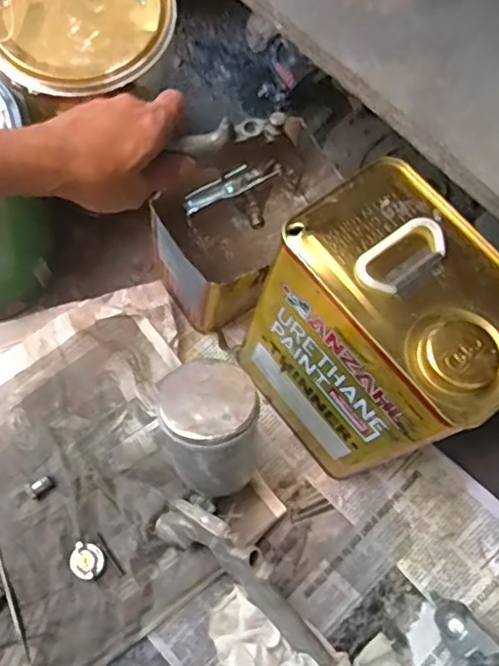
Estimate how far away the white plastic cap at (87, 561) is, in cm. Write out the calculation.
Edge pixels: (87, 542), (87, 581)
Physical size: about 3.6 cm
Size in the image = 581 - 542 = 39 px
Focal length: about 580 px
Depth = focal length * physical size / size in the image = 580 * 3.6 / 39 = 53.5 cm
